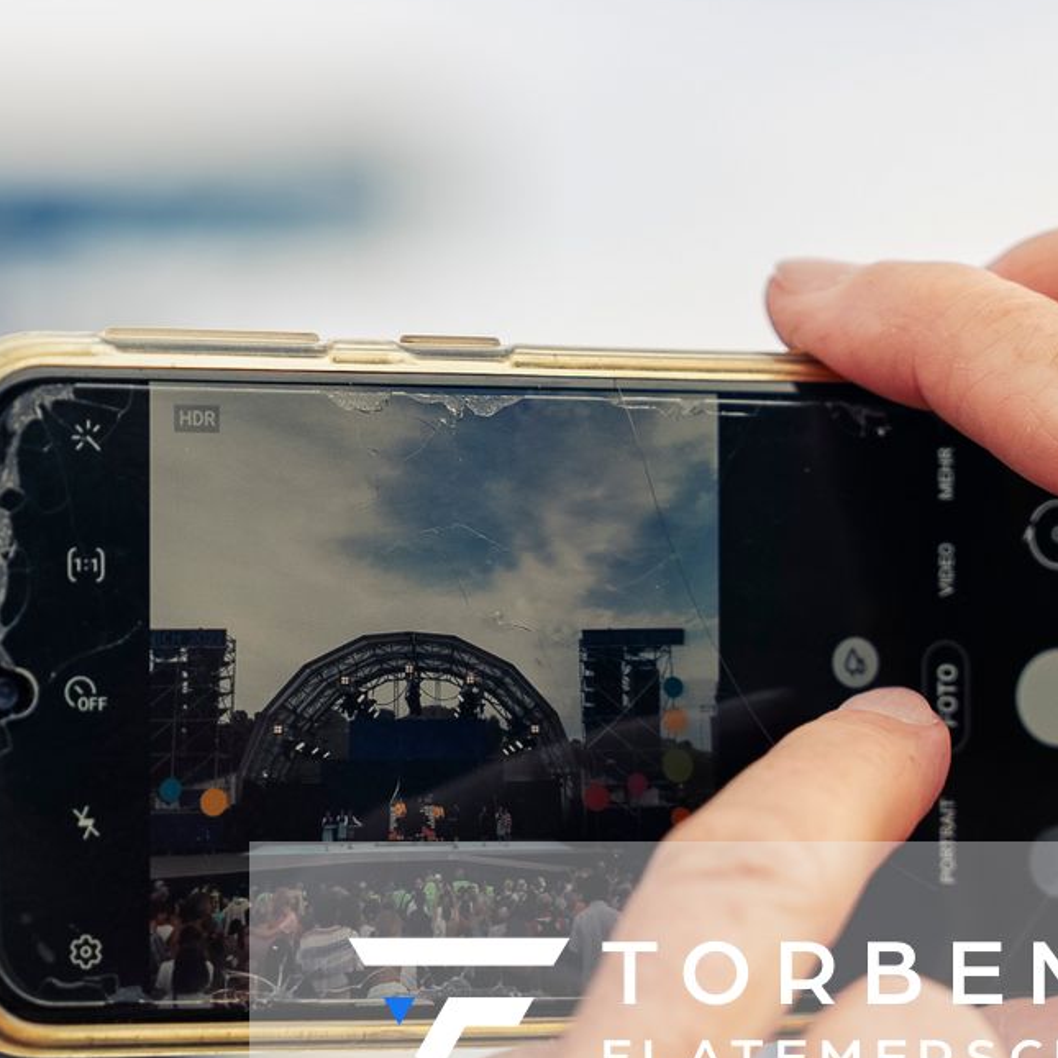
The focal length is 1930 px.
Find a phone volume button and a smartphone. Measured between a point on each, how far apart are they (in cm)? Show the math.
Phone volume button: pixel (210, 340), depth ≈ 23.2 cm
Smartphone: pixel (509, 683), depth ≈ 23.3 cm
Offset in the image plane ≈ 5.5 cm
Depth offset = 23.3 − 23.2 = 0.1 cm
Straight-line distance = √(offset in the image plane² + depth offset²) = √(5.5² + 0.1²) = 5.5 cm
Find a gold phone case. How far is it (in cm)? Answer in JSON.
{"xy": [245, 358], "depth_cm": 23.3}
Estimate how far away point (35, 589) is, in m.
0.228
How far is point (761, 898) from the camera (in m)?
0.177
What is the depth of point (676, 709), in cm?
23.4
